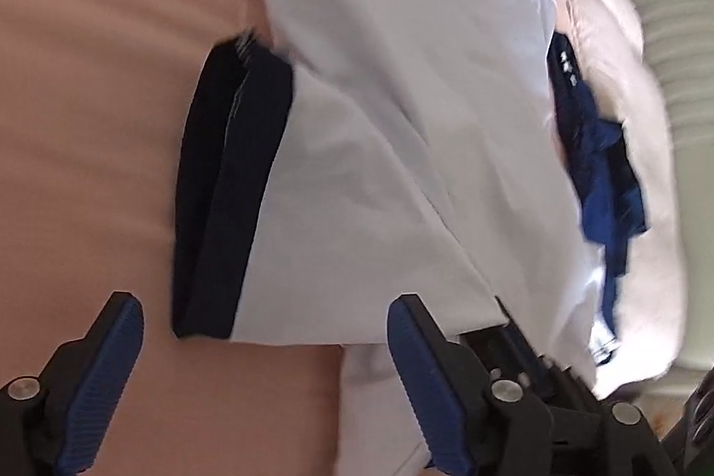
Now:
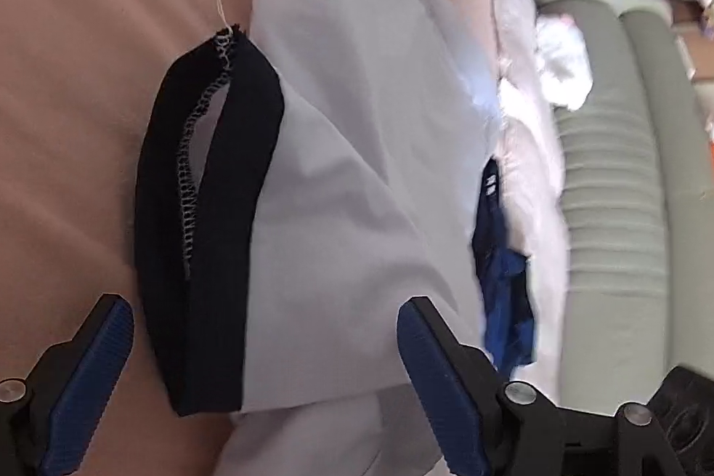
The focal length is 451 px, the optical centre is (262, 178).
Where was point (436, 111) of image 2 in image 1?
[483, 11]
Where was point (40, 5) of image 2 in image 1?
[86, 72]
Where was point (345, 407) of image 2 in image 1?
hidden
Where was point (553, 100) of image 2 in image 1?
out of view
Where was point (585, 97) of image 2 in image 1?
out of view
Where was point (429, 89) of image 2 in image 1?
out of view
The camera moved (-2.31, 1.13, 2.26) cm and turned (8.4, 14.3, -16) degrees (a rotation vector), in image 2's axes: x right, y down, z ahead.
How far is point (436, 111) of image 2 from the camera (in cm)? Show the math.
Same point in image 1: (483, 11)
Lens distortion: too large to triangulate
Depth ≈ 33.0 cm
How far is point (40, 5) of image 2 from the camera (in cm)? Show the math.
Same point in image 1: (86, 72)
Lens distortion: too large to triangulate
Depth ≈ 10.7 cm
